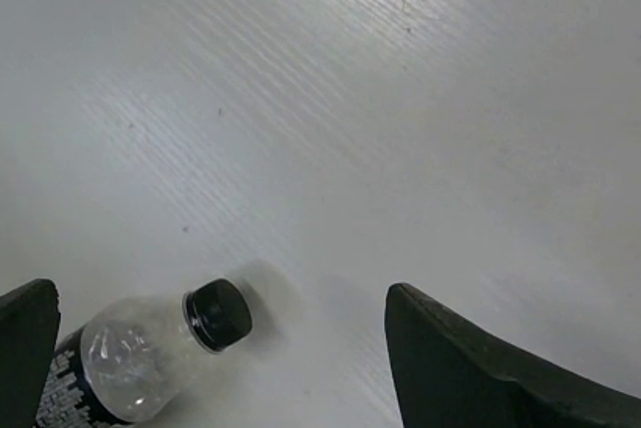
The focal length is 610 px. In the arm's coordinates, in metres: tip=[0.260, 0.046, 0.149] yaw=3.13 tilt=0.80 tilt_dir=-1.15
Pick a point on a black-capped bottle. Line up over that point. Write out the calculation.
Black-capped bottle: at (122, 369)
Spot straight below the gripper: (352, 216)
Offset right in the picture ≈ -0.091 m
Offset up in the picture ≈ -0.069 m
Picture right, in the arm's axes = (cos(yaw), sin(yaw)) = (cos(3.13), sin(3.13)) = (-1.000, 0.012)
Picture up, in the arm's axes = (-sin(yaw), cos(yaw)) = (-0.012, -1.000)
Move = offset right × picture right + offset up × picture up = -0.091 × (-1.000, 0.012) + (-0.069) × (-0.012, -1.000) = (0.092, 0.068) m
Target = tip + move = (0.260, 0.046) + (0.092, 0.068) = (0.352, 0.114) m
Distance to move = √(0.092² + 0.068²) = 0.114 m
Lined up before moving (within 0.02 m)? 0.114 ≥ 0.02, so no
